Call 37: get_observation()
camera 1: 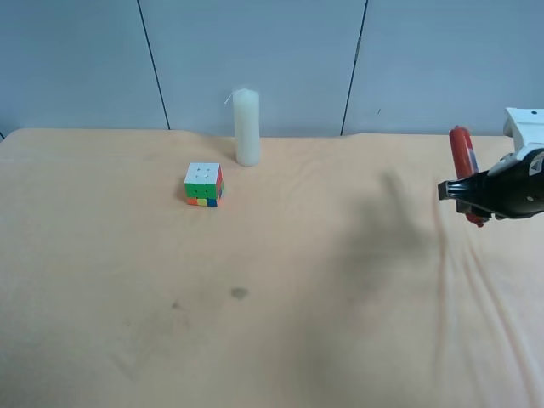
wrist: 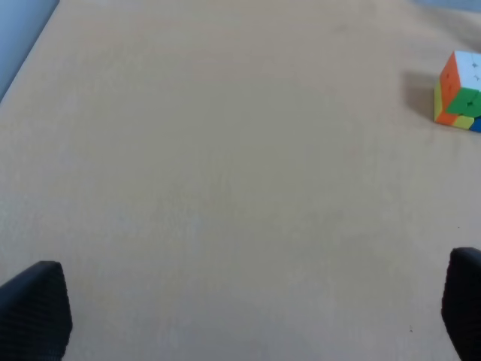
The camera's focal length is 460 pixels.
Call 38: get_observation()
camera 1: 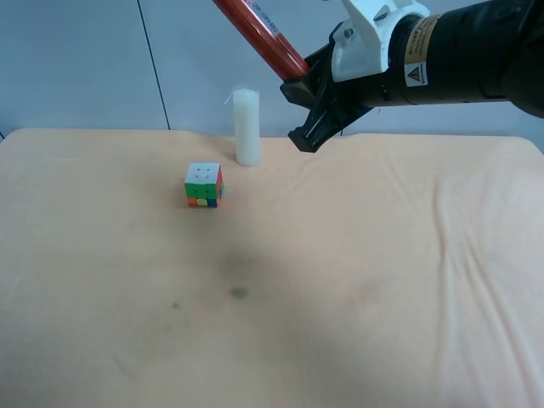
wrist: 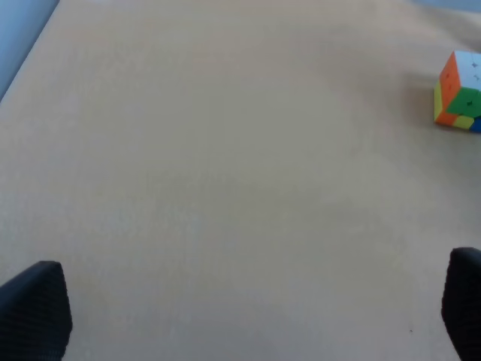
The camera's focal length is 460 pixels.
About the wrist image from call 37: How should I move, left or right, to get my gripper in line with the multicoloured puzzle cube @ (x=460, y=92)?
Right.
